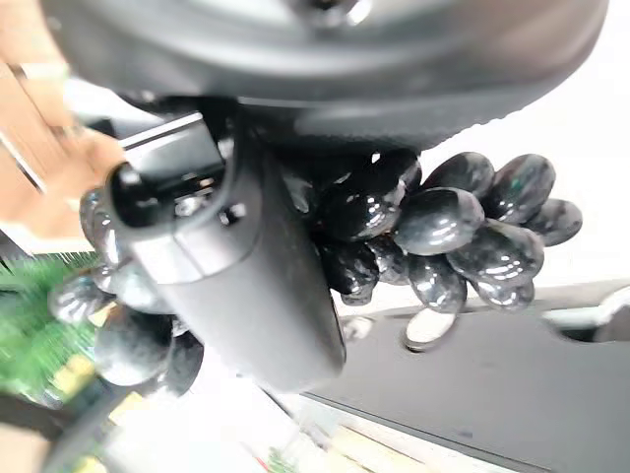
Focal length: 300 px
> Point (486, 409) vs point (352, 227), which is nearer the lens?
Point (352, 227)
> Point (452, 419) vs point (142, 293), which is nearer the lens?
Point (142, 293)
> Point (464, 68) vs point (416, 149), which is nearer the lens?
Point (464, 68)
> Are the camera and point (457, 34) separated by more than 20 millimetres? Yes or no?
Yes
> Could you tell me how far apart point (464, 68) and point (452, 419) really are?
~697 millimetres
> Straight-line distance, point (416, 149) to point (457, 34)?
~45 millimetres
